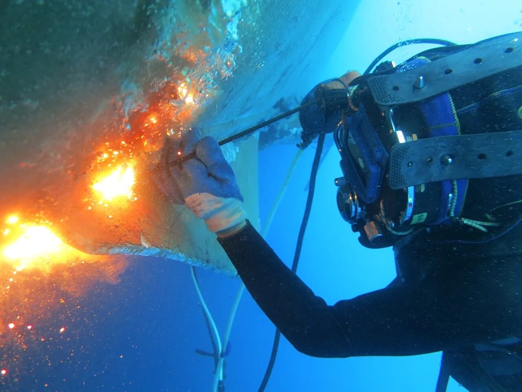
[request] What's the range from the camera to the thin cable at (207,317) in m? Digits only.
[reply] 1.228
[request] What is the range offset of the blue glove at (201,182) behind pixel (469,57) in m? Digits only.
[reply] 0.126
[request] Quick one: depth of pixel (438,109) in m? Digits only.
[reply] 0.543
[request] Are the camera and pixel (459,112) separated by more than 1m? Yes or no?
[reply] No.
